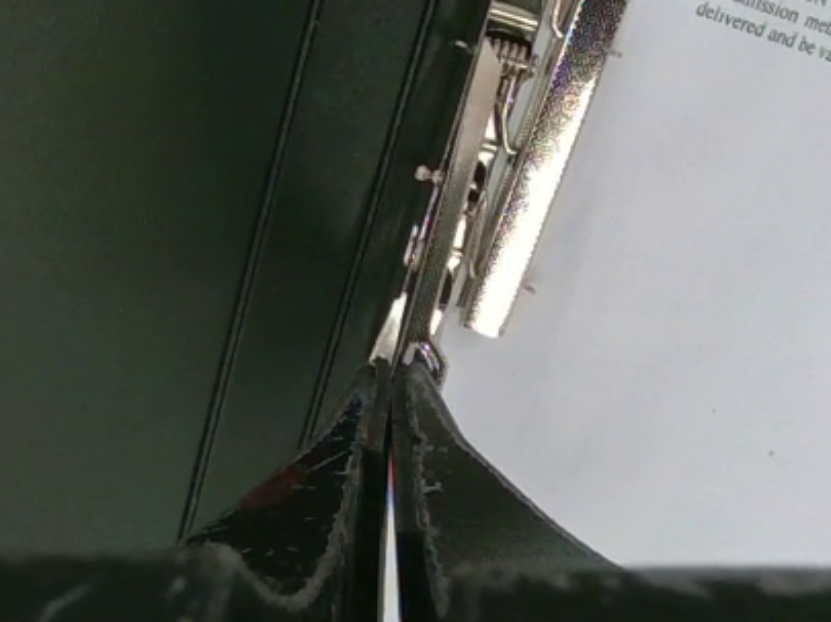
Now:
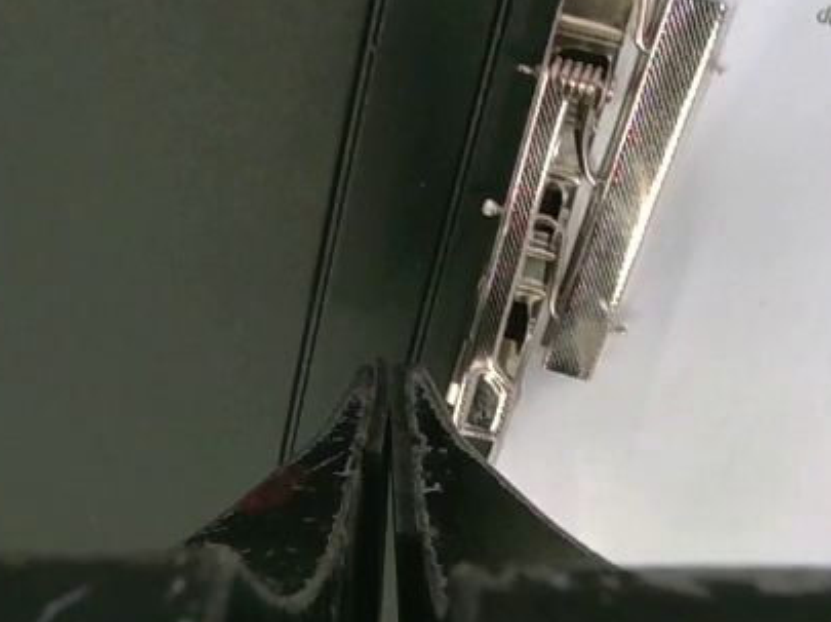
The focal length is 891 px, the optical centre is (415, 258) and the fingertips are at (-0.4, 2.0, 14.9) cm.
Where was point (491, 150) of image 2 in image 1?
[421, 122]
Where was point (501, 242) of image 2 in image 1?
[431, 208]
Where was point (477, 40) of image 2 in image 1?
[411, 17]
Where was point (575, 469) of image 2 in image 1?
[487, 420]
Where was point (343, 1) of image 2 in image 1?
out of view
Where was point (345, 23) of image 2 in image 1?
out of view
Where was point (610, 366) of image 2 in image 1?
[520, 323]
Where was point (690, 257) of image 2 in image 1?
[590, 223]
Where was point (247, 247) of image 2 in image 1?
[179, 215]
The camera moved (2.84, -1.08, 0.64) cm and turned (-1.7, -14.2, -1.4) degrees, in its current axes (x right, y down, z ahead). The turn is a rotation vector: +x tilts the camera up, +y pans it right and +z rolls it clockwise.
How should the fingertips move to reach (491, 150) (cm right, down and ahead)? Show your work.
In image 1: (421, 122)
Lens distortion: small
Without the rotation = (421, 122) rotated by (1.7, 14.2, 1.4) degrees = (651, 93)
Parallax in x = 651 - 491 = 160 px
Pixels from centre = 651 - 415 = 236 px
Depth = (focal length * move right - pixels from centre * move ahead) / parallax = (891 * 2.84 - 236 * 0.64) / 160 = (2530.44 - 151.04) / 160 = 2379.4 / 160 = 14.9 cm
Right of the camera = (x - centre x) * depth / focal length = (491 - 415) * 14.9 / 891 = 1.3 cm
Down from the camera = (y - centre y) * depth / focal length = (150 - 258) * 14.9 / 891 = -1.8 cm
Offset = (right, down, depth) - fingertips = (1.3, -1.8, 14.9) - (-0.4, 2.0, 14.9) = (1.7, -3.8, 0.0) cm
Between the fingers? no
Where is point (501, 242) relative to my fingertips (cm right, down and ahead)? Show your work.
In image 1: (431, 208)
Lens distortion: small
Without the rotation = (431, 208) rotated by (1.7, 14.2, 1.4) degrees = (659, 182)
Parallax in x = 659 - 501 = 158 px
Pixels from centre = 659 - 415 = 244 px
Depth = (focal length * move right - pixels from centre * move ahead) / parallax = (891 * 2.84 - 244 * 0.64) / 158 = (2530.44 - 156.16) / 158 = 2374.28 / 158 = 15.0 cm
Right of the camera = (x - centre x) * depth / focal length = (501 - 415) * 15.0 / 891 = 1.4 cm
Down from the camera = (y - centre y) * depth / focal length = (242 - 258) * 15.0 / 891 = -0.3 cm
Offset = (right, down, depth) - fingertips = (1.4, -0.3, 15.0) - (-0.4, 2.0, 14.9) = (1.8, -2.3, 0.1) cm
Between the fingers? no
